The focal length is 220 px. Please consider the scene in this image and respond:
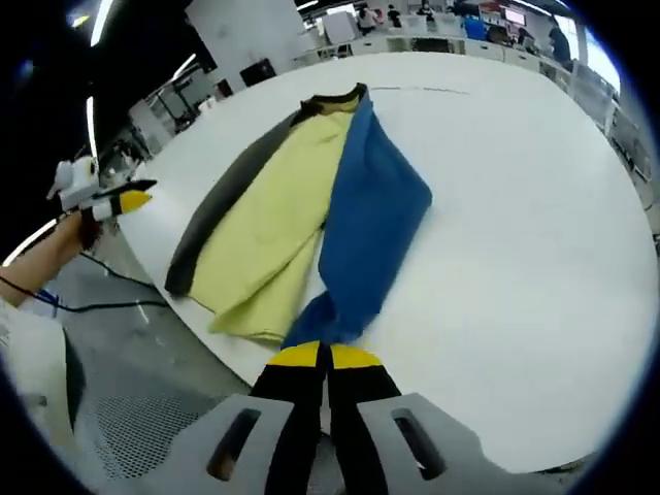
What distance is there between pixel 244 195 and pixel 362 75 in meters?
0.53

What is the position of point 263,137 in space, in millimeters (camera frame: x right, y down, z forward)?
(-112, -200, 348)

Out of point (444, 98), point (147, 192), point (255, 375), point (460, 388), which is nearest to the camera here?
point (460, 388)

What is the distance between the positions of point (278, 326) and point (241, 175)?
0.25m

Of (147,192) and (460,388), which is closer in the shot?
(460,388)

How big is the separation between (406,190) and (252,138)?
41.0 centimetres

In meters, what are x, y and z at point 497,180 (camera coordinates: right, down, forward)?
(0.188, -0.074, 0.176)

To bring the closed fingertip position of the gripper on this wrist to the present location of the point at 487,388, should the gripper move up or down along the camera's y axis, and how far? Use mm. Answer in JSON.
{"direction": "down", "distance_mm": 41}

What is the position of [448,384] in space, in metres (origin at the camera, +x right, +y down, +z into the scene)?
(0.083, 0.092, 0.110)

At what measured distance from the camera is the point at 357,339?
15.1 centimetres

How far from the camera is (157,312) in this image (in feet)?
0.81

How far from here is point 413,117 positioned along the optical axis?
0.29m

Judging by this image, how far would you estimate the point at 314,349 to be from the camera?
9.9cm

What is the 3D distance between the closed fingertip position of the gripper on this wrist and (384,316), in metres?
0.04

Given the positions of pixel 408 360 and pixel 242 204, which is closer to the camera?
pixel 408 360

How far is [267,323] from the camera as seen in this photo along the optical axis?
170mm

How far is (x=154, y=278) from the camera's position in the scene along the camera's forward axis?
300 mm

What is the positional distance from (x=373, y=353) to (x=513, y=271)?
132 mm

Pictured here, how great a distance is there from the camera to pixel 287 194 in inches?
10.49

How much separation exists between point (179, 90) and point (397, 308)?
25.202 ft

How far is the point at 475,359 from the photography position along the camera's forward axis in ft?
0.36

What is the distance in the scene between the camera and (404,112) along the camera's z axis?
0.986 ft

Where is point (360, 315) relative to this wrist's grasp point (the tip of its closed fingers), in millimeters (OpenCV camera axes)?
(14, -6, 26)

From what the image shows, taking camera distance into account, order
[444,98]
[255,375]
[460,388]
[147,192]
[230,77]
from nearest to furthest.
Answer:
1. [460,388]
2. [255,375]
3. [444,98]
4. [147,192]
5. [230,77]

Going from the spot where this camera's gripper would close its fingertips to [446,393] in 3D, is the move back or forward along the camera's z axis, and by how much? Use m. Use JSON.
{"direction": "back", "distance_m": 0.021}

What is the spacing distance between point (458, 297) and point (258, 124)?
58.1cm

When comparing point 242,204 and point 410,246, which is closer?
point 410,246
